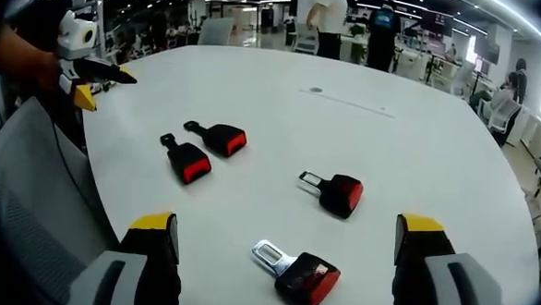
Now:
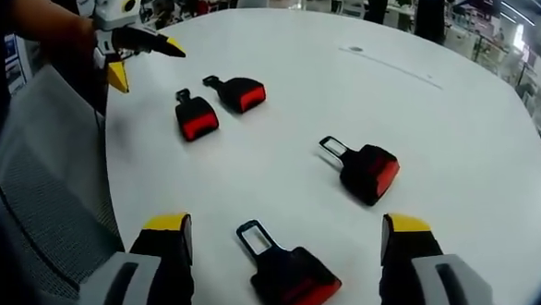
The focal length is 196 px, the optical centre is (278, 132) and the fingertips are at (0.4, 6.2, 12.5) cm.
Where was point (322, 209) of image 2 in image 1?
[310, 225]
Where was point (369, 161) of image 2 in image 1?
[341, 186]
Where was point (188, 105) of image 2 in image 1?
[179, 151]
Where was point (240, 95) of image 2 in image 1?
[226, 141]
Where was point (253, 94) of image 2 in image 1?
[237, 140]
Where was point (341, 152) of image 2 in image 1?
[317, 182]
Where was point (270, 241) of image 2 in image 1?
[280, 254]
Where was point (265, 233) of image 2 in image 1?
[274, 248]
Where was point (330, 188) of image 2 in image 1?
[312, 210]
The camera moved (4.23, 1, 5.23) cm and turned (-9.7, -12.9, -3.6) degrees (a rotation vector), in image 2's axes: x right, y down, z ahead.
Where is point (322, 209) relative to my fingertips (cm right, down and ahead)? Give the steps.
In image 1: (310, 225)
Lens distortion: small
Corrected for the turn = (310, 225) rotated by (9.7, 12.9, 3.6) degrees = (349, 194)
Parallax in x = 349 - 322 = 27 px
Pixels from centre = 349 - 278 = 71 px
Depth = (focal length · move right - pixels from centre · move ahead) / parallax = (196 · 4.23 - 71 · 5.23) / 27 = (829.08 - 371.33) / 27 = 457.75 / 27 = 17.0 cm
Right of the camera ≈ 4.1 cm
Down from the camera ≈ 7.2 cm
Offset = (right, down, depth) - fingertips = (4.1, 7.2, 17.0) - (0.4, 6.2, 12.5) = (3.7, 1.0, 4.5) cm
If I closed now, would that point be between the fingertips? no
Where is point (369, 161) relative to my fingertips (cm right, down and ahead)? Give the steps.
In image 1: (341, 186)
Lens distortion: too large to triangulate
Depth ≈ 17.3 cm
Right of the camera ≈ 8.8 cm
Down from the camera ≈ 2.8 cm
Offset = (right, down, depth) - fingertips = (8.8, 2.8, 17.3) - (0.4, 6.2, 12.5) = (8.4, -3.4, 4.8) cm
If I closed now, would that point be between the fingertips? no
